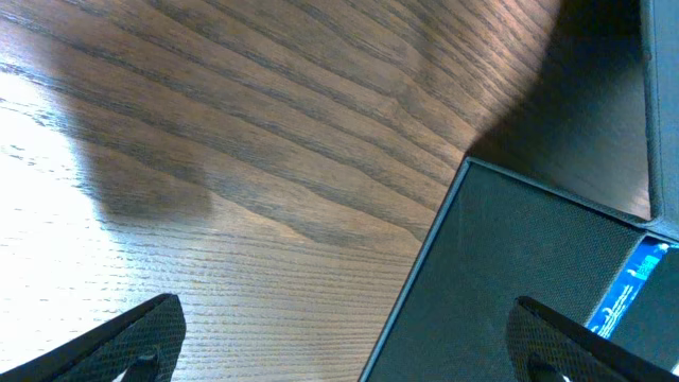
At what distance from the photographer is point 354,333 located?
0.629ft

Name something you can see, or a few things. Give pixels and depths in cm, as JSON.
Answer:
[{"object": "box wall", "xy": [509, 264], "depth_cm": 15.0}]

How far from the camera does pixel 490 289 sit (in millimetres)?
154

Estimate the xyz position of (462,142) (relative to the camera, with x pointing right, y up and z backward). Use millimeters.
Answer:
(60, 25, -174)

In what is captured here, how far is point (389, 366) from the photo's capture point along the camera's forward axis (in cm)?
19.6

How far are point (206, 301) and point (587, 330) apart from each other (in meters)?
0.129

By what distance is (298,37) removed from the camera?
11.9 centimetres

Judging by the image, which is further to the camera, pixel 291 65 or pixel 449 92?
pixel 449 92

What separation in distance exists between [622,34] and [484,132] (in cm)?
11.2

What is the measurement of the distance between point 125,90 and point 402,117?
4.08 inches

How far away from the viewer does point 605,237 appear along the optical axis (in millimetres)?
123

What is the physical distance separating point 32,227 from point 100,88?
1.88 inches

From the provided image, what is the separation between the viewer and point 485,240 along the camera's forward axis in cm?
16.1

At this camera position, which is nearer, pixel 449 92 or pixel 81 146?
pixel 81 146

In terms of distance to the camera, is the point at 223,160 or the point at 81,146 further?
the point at 223,160

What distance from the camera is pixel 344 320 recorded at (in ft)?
0.603

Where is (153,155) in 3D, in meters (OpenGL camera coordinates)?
(-0.062, 0.012, -0.112)

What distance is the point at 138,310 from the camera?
80mm
